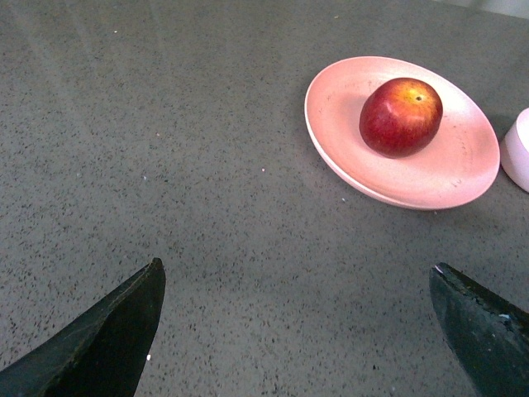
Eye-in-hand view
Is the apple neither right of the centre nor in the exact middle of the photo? no
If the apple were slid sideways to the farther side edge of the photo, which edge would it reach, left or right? left
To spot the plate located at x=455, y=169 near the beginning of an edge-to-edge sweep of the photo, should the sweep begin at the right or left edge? right
